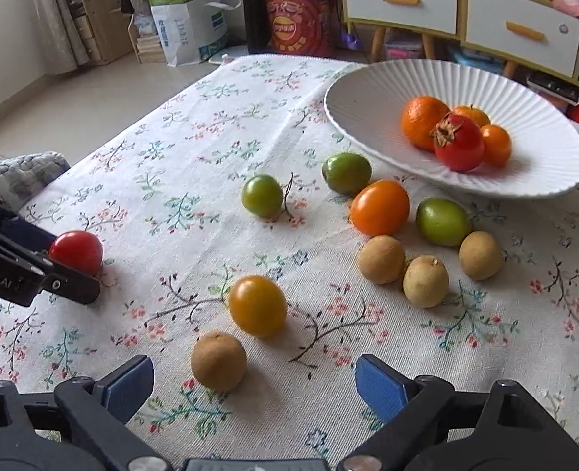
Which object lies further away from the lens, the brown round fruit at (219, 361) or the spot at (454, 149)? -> My answer is the spot at (454, 149).
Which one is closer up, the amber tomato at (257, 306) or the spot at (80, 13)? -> The closer one is the amber tomato at (257, 306).
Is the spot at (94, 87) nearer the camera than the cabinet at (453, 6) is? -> no
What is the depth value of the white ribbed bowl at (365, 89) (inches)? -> The white ribbed bowl at (365, 89) sits about 11.5 in away.
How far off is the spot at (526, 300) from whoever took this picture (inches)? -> I'd say 6.9 in.
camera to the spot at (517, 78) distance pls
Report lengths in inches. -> 36.9 in, roughly.
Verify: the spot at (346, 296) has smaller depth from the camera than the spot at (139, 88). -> yes
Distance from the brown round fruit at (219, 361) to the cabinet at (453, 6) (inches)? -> Roughly 45.1 in.
